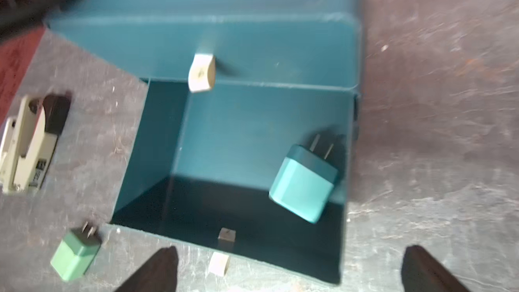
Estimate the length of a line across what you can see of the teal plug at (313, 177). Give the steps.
Actual span ~ 4.5 cm
Opposite edges: (282, 163), (333, 187)
Apparent span = sqrt((333 - 282)**2 + (187 - 163)**2) = 56 px
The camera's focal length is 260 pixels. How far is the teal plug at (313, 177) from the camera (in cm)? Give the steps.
Depth = focal length * actual span / apparent span = 260 * 4.5 / 56 = 20.9 cm
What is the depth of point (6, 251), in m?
0.40
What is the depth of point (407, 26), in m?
0.34
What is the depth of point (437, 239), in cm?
26.3
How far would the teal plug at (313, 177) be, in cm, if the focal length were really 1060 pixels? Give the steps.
Depth = focal length * actual span / apparent span = 1060 * 4.5 / 56 = 85.2 cm
